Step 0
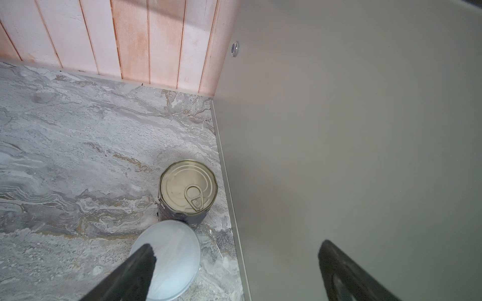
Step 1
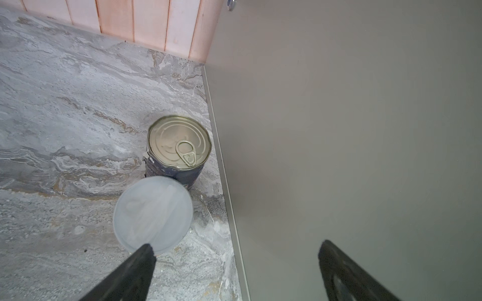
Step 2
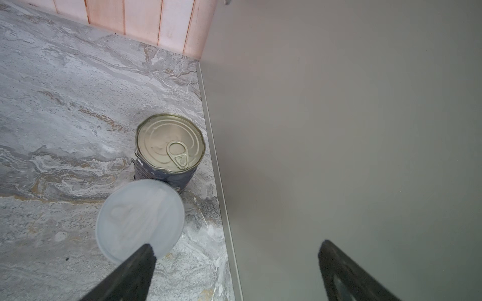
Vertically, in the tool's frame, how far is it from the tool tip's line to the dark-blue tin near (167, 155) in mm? 6 millimeters up
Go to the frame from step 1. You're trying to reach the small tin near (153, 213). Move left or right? left
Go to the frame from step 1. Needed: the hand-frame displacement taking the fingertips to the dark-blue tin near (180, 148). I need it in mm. 63 millimeters to the left / 5 millimeters up / 120 millimeters forward
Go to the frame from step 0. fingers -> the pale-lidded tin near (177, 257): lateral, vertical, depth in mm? 64 millimeters to the left / 92 millimeters down / 60 millimeters forward
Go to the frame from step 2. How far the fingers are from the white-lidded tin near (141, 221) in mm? about 110 millimeters
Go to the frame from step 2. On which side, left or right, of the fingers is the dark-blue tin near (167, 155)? left
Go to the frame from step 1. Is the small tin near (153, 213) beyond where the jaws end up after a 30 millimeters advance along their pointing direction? yes
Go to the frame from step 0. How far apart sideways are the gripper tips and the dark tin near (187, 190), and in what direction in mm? 59 millimeters to the left
